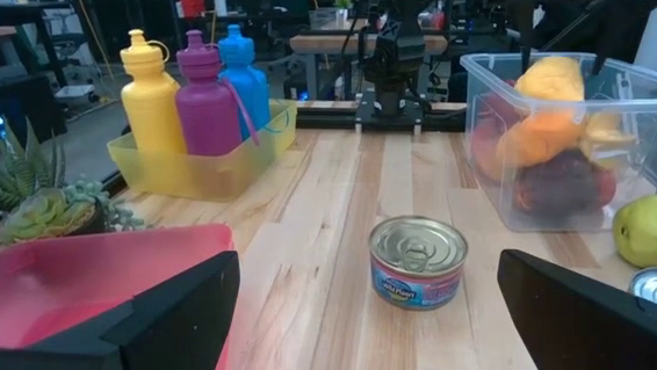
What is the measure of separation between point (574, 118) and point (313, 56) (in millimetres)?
1776

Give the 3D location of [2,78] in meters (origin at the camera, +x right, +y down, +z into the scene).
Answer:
(-2.705, -0.886, 3.213)

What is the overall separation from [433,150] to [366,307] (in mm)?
370

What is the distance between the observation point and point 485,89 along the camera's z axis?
44.3 cm

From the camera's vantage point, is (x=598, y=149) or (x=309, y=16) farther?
(x=309, y=16)

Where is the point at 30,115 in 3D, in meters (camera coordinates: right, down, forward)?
(-2.507, -0.585, 3.237)

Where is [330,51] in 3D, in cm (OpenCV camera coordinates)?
(1.0, -67.3, 191.3)

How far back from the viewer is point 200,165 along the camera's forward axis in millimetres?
474

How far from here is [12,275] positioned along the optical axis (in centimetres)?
31.2

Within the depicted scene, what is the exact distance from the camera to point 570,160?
0.36 meters

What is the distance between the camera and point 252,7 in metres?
4.26

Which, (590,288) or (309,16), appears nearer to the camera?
(590,288)

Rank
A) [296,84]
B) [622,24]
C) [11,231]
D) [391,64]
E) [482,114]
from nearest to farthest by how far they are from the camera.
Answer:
1. [11,231]
2. [622,24]
3. [482,114]
4. [391,64]
5. [296,84]

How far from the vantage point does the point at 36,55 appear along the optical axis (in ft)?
12.92

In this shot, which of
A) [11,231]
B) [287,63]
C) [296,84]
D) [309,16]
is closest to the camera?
[11,231]

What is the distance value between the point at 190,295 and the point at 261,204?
1.368 ft

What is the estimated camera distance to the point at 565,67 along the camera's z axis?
0.37 metres

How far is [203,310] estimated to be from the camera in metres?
0.08

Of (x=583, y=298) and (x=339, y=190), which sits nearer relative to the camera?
(x=583, y=298)

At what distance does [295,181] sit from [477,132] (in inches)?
10.24

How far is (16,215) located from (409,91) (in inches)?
24.35

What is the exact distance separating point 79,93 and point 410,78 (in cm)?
434.5

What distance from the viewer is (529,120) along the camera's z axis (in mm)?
344
